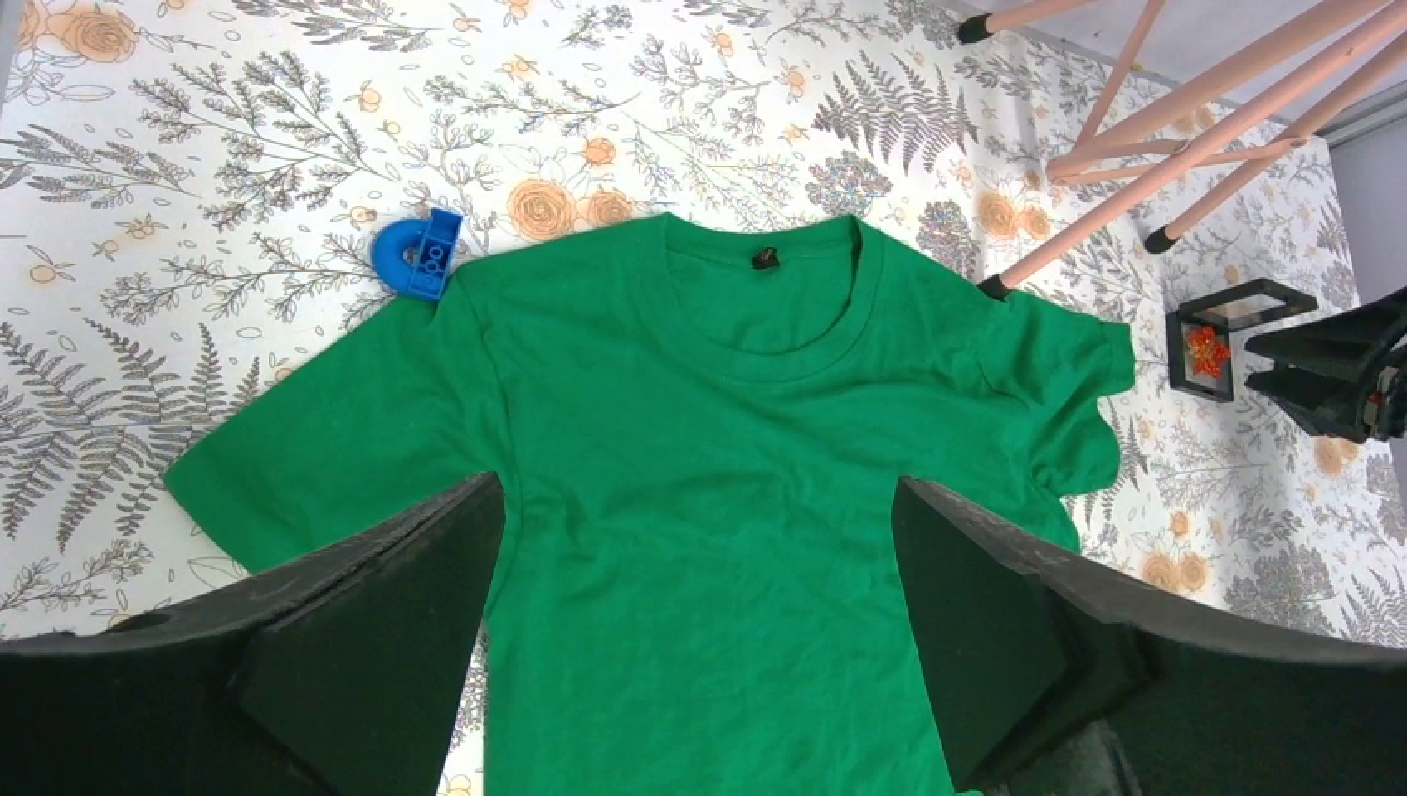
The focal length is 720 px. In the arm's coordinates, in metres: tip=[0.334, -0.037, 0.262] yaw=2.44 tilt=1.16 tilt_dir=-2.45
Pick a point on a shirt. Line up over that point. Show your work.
Shirt: pixel (701, 398)
Spot straight below the gripper: (520, 548)
Error right in the picture ≈ 0.099 m
Error up in the picture ≈ 0.089 m
Picture right, in the arm's axes = (cos(yaw), sin(yaw)) = (cos(2.44), sin(2.44)) = (-0.764, 0.645)
Picture up, in the arm's axes = (-sin(yaw), cos(yaw)) = (-0.645, -0.764)
Move = error right × picture right + error up × picture up = 0.099 × (-0.764, 0.645) + 0.089 × (-0.645, -0.764) = (-0.133, -0.004) m
New position = tip + move = (0.334, -0.037) + (-0.133, -0.004) = (0.201, -0.041) m
Distance to move = √((-0.133)² + (-0.004)²) = 0.133 m
Lined up to begin with (within 0.02 m)? 0.133 ≥ 0.02, so no
